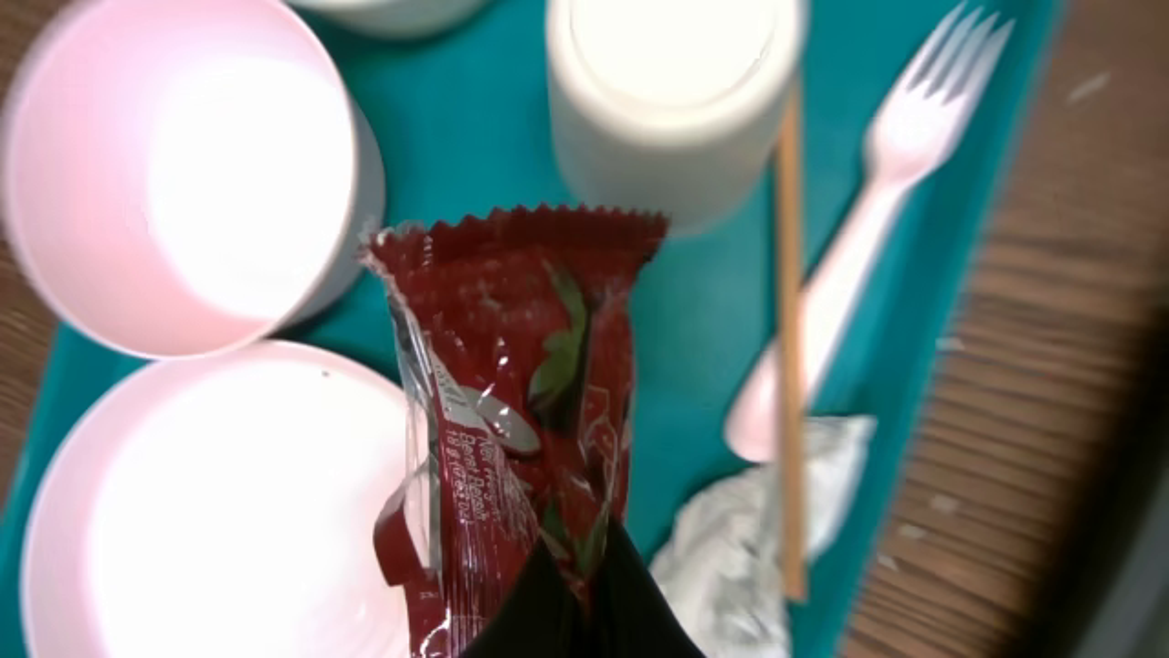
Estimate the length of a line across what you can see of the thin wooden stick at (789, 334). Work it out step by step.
True size: about 16.0 cm
Edges: (787, 108), (792, 598)
Apparent size = sqrt((792 - 787)^2 + (598 - 108)^2) = 490 px
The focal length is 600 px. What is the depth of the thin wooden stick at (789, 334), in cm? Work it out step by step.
Distance = focal length * true size / apparent size = 600 * 16.0 / 490 = 19.6 cm
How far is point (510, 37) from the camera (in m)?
0.215
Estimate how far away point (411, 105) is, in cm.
21.9
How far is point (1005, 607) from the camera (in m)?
0.205
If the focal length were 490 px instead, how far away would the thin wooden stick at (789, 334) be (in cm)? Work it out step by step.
Distance = focal length * true size / apparent size = 490 * 16.0 / 490 = 16.0 cm
